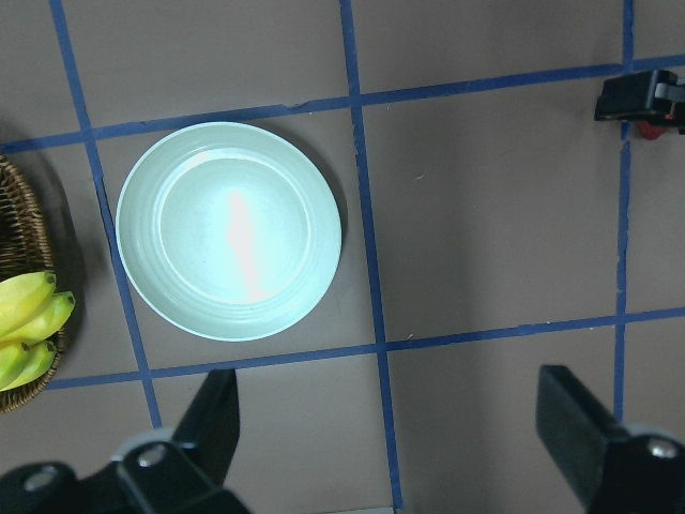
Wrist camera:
point [605, 147] z-depth: 451 mm
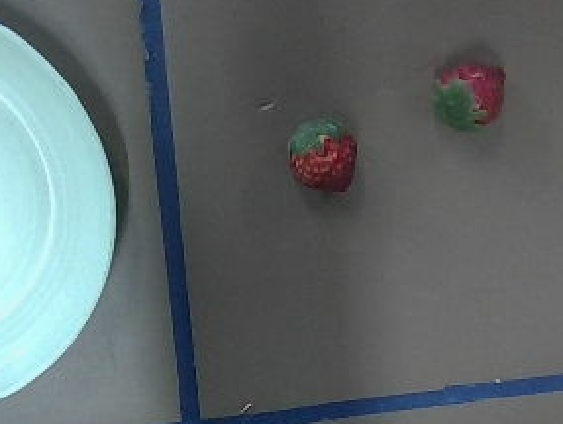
point [128, 152] z-depth: 438 mm
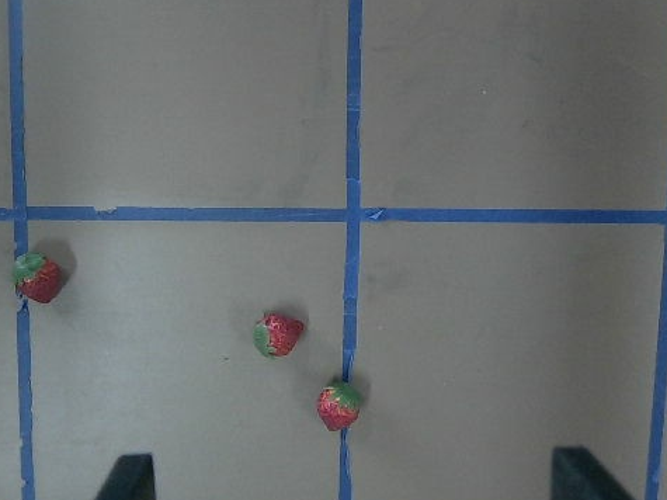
point [2, 97] z-depth: 454 mm
